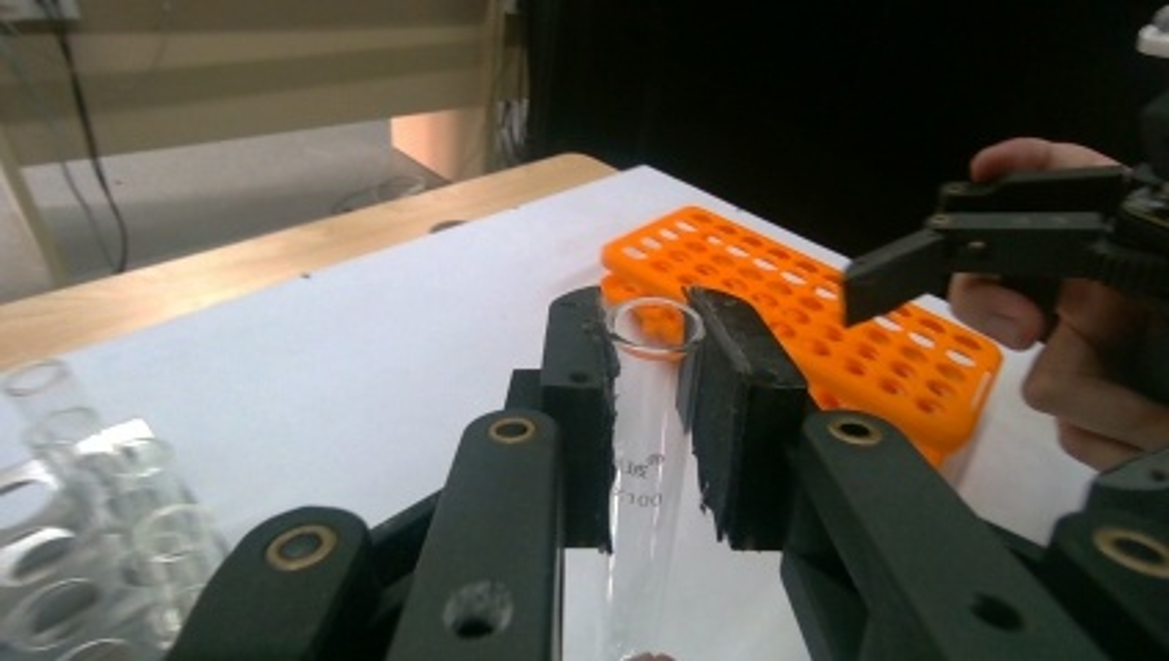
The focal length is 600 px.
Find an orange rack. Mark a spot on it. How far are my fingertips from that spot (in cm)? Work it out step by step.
Where the fingertips would meet: at (637, 341), depth ≈ 11.2 cm
Orange rack: at (908, 367), depth ≈ 34.8 cm
Ahead = object depth − fingertip depth = 34.8 − 11.2 = 23.6 cm
Right of the fingertips ≈ 18.0 cm
Down from the fingertips ≈ 2.0 cm
Total distance = √(ahead² + right² + down²) = √(23.6² + 18.0² + 2.0²) = 29.7 cm
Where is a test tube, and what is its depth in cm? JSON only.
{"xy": [654, 326], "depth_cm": 9.9}
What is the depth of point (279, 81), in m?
1.43
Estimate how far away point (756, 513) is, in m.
0.08
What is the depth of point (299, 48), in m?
1.41
